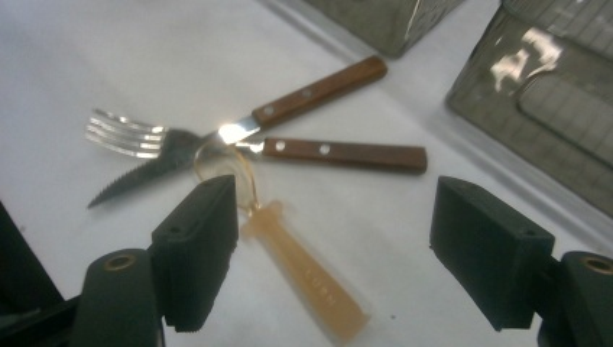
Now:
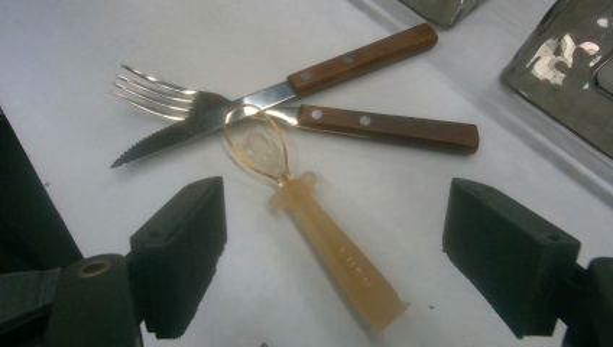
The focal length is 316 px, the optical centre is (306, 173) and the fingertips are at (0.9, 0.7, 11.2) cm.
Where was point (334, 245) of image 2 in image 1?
[301, 267]
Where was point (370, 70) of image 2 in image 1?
[328, 100]
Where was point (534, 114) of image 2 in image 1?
[476, 134]
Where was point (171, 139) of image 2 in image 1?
[144, 177]
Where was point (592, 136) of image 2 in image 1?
[524, 151]
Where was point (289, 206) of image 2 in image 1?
[259, 233]
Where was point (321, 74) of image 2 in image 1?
[283, 107]
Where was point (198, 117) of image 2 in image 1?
[169, 154]
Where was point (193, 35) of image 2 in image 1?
[161, 74]
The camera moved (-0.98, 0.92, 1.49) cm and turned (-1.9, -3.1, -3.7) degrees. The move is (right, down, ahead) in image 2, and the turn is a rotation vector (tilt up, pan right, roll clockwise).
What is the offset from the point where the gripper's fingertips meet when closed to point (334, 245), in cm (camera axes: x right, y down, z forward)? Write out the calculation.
Same point in image 1: (301, 267)
Lens distortion: small
Without the rotation = (301, 267) rotated by (1.9, 3.1, 3.7) degrees = (312, 256)
Shift in x = 312 - 334 = -22 px
Pixels from centre = 312 - 306 = 6 px
Depth = (focal length · move right - pixels from centre · move ahead) / shift = (316 · (-0.98) - 6 · 1.49) / (-22) = (-309.68 - 8.94) / (-22) = -318.62 / (-22) = 14.5 cm
Right of the camera = (x - centre x) · depth / focal length = (334 - 306) · 14.5 / 316 = 1.3 cm
Down from the camera = (y - centre y) · depth / focal length = (245 - 173) · 14.5 / 316 = 3.3 cm
Offset = (right, down, depth) - fingertips = (1.3, 3.3, 14.5) - (0.9, 0.7, 11.2) = (0.4, 2.6, 3.3) cm
Between the fingers? no
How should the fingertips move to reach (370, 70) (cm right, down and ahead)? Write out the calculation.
Same point in image 1: (328, 100)
Lens distortion: small
Without the rotation = (328, 100) rotated by (1.9, 3.1, 3.7) degrees = (351, 91)
Shift in y = 91 - 70 = 21 px
Pixels from centre = 91 - 173 = -82 px
Depth = (focal length · move down - pixels from centre · move ahead) / shift = (316 · 0.92 - (-82) · 1.49) / 21 = (290.72 - (-122.18)) / 21 = 412.9 / 21 = 19.7 cm
Right of the camera = (x - centre x) · depth / focal length = (370 - 306) · 19.7 / 316 = 4.0 cm
Down from the camera = (y - centre y) · depth / focal length = (70 - 173) · 19.7 / 316 = -6.4 cm
Offset = (right, down, depth) - fingertips = (4.0, -6.4, 19.7) - (0.9, 0.7, 11.2) = (3.1, -7.1, 8.5) cm
Between the fingers? no
